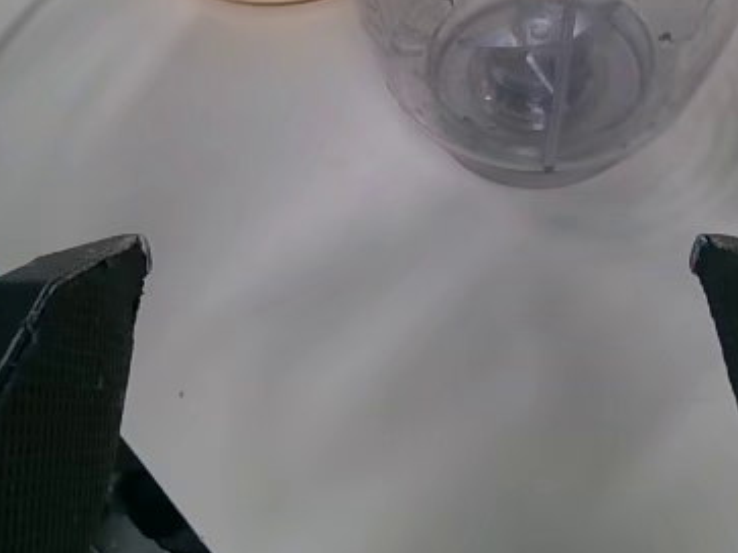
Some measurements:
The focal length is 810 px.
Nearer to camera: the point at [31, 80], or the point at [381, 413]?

point at [381, 413]

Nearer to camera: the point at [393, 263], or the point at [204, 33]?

point at [393, 263]

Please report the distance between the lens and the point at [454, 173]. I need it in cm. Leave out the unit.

25.1

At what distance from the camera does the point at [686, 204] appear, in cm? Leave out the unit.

23.5

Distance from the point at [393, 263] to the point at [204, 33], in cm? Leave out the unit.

12.5

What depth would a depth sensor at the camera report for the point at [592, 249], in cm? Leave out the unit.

23.3

